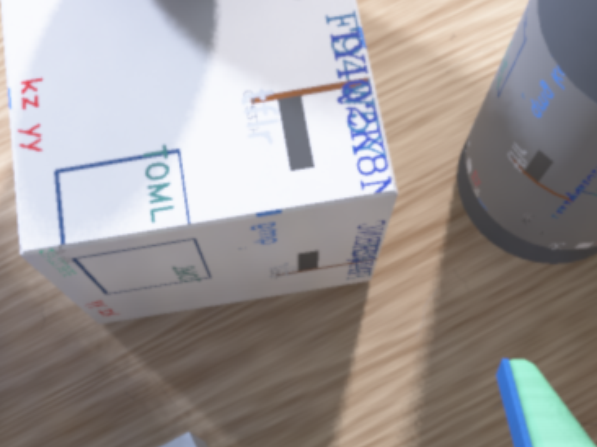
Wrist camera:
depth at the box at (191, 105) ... 7.4 inches.
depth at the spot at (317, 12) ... 7.6 inches.
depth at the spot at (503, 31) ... 10.9 inches.
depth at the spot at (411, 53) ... 10.8 inches.
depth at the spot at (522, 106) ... 7.6 inches.
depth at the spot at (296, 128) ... 7.3 inches.
